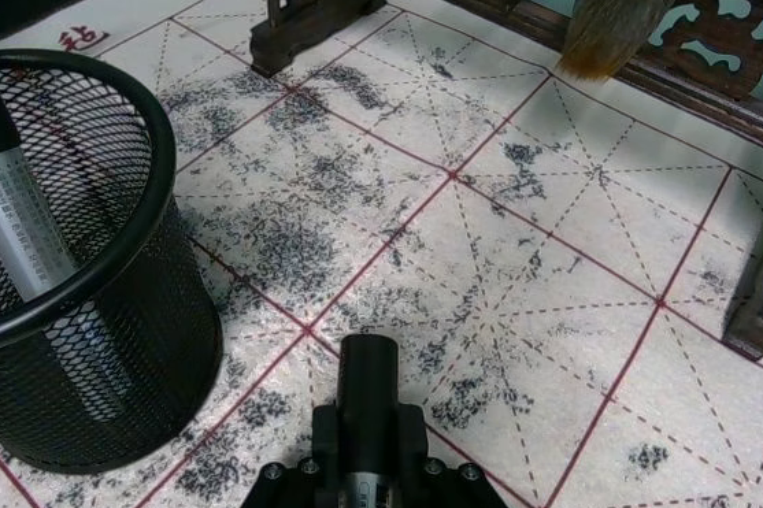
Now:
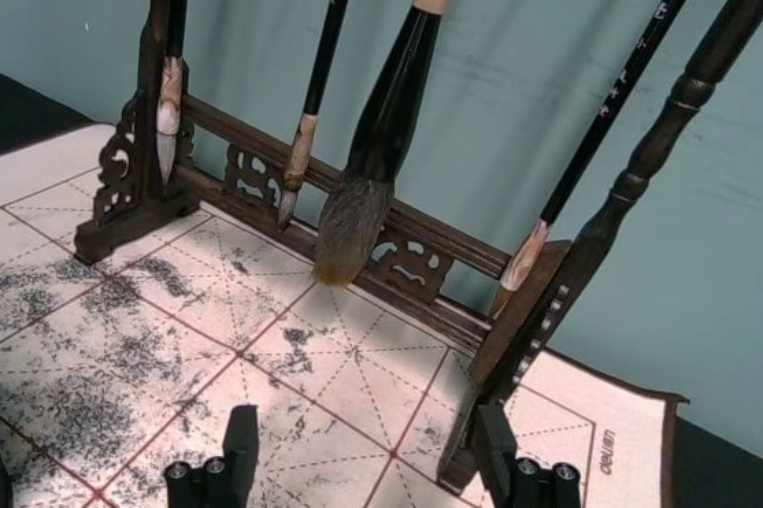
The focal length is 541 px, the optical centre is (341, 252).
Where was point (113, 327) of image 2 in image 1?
[302, 146]
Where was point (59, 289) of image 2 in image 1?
[240, 105]
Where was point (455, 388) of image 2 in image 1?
[743, 221]
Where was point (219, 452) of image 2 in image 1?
[439, 291]
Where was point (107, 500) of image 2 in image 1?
[318, 337]
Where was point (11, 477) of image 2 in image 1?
[217, 307]
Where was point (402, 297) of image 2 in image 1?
[693, 91]
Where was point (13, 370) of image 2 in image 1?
[204, 194]
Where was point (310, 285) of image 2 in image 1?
[533, 90]
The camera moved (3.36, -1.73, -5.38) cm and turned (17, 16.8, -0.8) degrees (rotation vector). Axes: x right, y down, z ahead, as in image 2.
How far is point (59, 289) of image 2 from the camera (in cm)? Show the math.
In image 1: (240, 105)
Lens distortion: small
Without the rotation = (240, 105) rotated by (-17, -16.8, 0.8) degrees = (69, 261)
Shift in y = 261 − 289 = -28 px
Pixels from centre = 261 − 252 = 9 px
Depth = (focal length × move down − pixels from centre × move ahead) ÷ shift = (541 × (-1.73) − 9 × (-5.38)) ÷ (-28) = (-935.93 − (-48.42)) ÷ (-28) = -887.51 ÷ (-28) = 31.7 cm
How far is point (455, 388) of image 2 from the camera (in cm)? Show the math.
In image 1: (743, 221)
Lens distortion: small
Without the rotation = (743, 221) rotated by (-17, -16.8, 0.8) degrees = (542, 382)
Shift in x = 542 − 455 = 87 px
Pixels from centre = 542 − 341 = 201 px
Depth = (focal length × move right − pixels from centre × move ahead) ÷ shift = (541 × 3.36 − 201 × (-5.38)) ÷ 87 = (1817.76 − (-1081.38)) ÷ 87 = 2899.14 ÷ 87 = 33.3 cm
